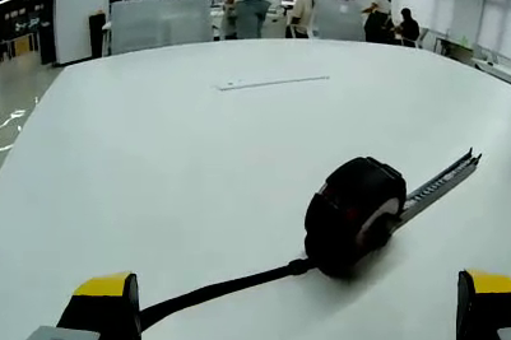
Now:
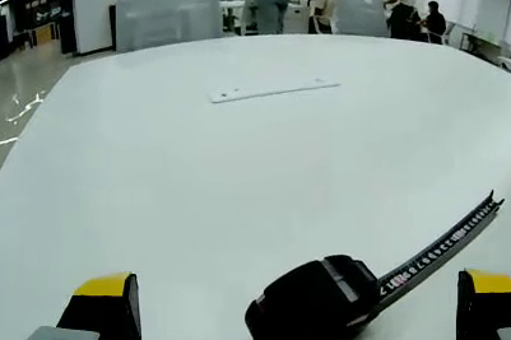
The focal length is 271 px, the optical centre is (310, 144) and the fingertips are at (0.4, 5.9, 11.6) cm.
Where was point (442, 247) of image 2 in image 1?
[437, 184]
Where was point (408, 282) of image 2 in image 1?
[413, 207]
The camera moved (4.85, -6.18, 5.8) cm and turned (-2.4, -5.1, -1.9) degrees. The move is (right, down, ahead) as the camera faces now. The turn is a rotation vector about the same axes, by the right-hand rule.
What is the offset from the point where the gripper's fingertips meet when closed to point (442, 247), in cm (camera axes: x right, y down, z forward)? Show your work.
Match in image 1: (437, 184)
Lens distortion: too large to triangulate
Depth ≈ 24.8 cm
Right of the camera ≈ 14.0 cm
Down from the camera ≈ 11.0 cm
Offset = (right, down, depth) - fingertips = (14.0, 11.0, 24.8) - (0.4, 5.9, 11.6) = (13.6, 5.1, 13.2) cm
Between the fingers? no
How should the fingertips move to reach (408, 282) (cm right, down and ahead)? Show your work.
Match in image 1: (413, 207)
Lens distortion: too large to triangulate
Depth ≈ 20.9 cm
Right of the camera ≈ 8.7 cm
Down from the camera ≈ 12.3 cm
Offset = (right, down, depth) - fingertips = (8.7, 12.3, 20.9) - (0.4, 5.9, 11.6) = (8.3, 6.4, 9.3) cm
Between the fingers? no
